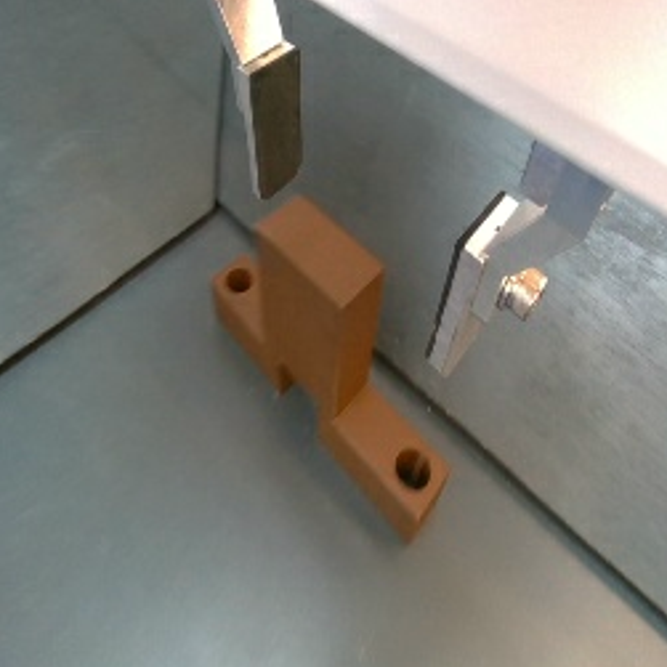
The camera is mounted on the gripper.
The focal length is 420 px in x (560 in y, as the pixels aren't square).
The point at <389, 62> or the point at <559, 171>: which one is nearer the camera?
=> the point at <559, 171>
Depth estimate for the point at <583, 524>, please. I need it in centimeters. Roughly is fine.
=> 23 centimeters
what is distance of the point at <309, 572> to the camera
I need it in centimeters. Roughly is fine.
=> 22 centimeters
